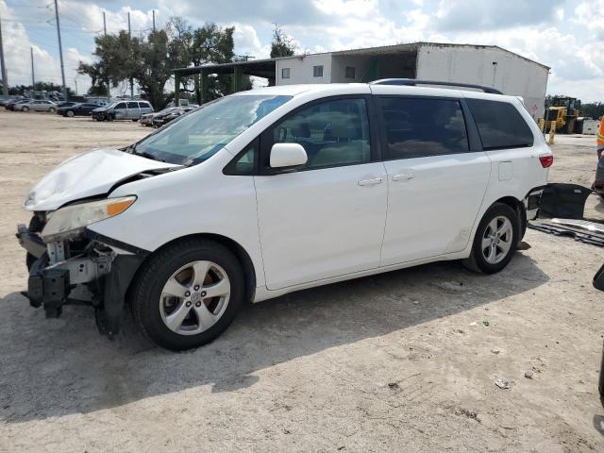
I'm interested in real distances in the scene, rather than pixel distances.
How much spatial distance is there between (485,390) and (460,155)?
7.56ft

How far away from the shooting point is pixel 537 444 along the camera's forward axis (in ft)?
8.84

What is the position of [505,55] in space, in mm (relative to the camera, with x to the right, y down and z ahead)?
(11481, -9670, 28234)

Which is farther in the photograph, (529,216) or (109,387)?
(529,216)

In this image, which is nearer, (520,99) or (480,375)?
(480,375)

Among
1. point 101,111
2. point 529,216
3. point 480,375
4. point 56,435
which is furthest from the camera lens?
point 101,111

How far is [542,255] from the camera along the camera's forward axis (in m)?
5.97

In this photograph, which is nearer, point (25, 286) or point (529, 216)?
point (25, 286)

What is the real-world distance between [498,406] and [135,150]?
3362 mm

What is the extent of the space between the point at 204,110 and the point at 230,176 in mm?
1302

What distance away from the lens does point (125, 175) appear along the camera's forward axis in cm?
333

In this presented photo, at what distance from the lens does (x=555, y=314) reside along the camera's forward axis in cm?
434

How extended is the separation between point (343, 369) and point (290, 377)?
37 centimetres

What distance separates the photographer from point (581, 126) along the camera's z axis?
3850 cm

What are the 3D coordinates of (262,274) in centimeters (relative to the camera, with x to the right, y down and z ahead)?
(-29, 35, 366)

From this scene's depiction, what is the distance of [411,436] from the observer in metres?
2.71

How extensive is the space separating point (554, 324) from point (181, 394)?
120 inches

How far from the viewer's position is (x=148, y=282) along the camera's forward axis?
322 centimetres

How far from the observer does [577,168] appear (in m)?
14.9

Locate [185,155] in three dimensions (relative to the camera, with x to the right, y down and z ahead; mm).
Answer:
(-859, -525, 3688)

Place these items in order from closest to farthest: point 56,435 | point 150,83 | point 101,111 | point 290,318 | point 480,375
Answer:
point 56,435 → point 480,375 → point 290,318 → point 101,111 → point 150,83

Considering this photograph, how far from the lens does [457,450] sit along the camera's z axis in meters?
2.61

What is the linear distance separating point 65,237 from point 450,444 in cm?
257
